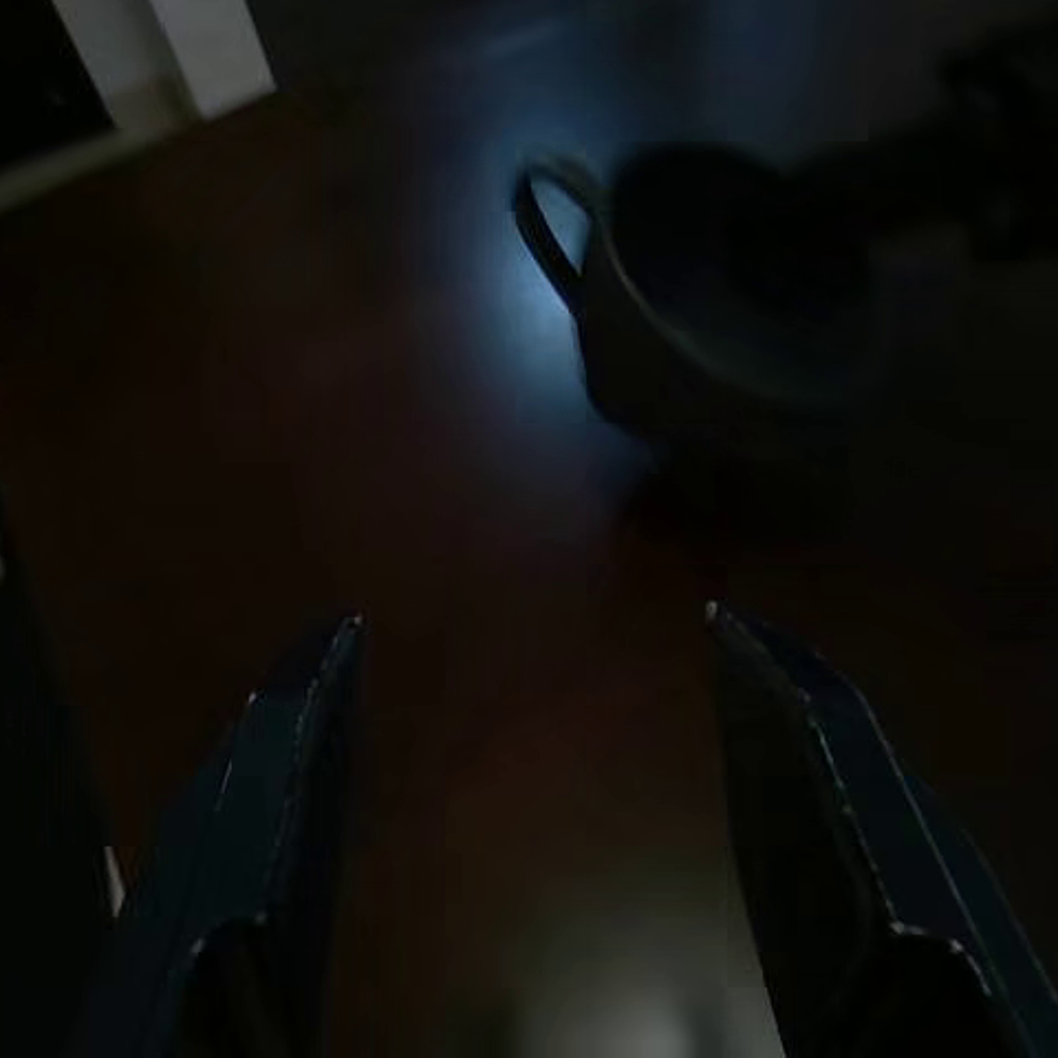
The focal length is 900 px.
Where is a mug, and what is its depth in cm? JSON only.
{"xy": [717, 298], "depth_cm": 29.1}
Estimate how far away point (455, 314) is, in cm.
38.0
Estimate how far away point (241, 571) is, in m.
0.335
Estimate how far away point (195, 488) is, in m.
0.361
